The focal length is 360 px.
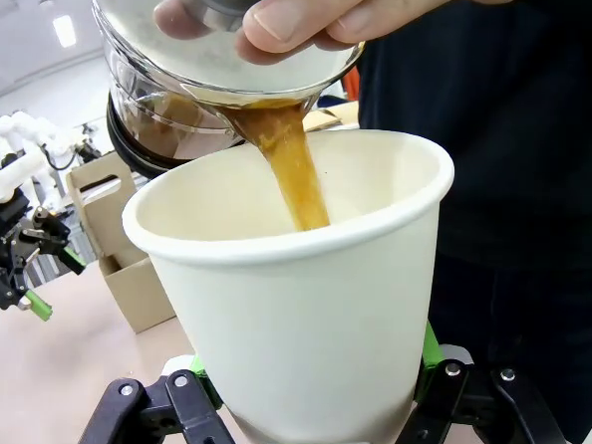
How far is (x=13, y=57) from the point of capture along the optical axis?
11.134ft

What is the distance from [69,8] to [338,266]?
466.6cm

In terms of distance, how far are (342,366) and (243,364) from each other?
0.074 feet

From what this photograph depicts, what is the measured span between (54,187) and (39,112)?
3.780 m

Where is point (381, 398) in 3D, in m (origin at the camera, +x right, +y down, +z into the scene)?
(0.023, 0.048, 0.088)

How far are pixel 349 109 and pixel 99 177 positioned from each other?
154.1 cm

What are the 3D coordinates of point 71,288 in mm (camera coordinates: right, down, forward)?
(-454, 132, 627)

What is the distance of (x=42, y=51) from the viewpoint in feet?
12.425

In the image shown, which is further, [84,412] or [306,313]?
[84,412]

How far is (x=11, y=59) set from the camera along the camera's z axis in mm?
3416

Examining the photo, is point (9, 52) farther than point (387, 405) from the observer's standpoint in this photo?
Yes

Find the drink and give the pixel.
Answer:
[295, 175]

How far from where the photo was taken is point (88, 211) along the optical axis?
1.467 feet

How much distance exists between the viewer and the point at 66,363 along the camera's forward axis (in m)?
0.391

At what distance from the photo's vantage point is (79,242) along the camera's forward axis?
1.986 meters

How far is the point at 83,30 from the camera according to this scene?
3.822 meters

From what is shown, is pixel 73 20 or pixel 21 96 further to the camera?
pixel 21 96

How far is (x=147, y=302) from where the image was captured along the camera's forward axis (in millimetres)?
431
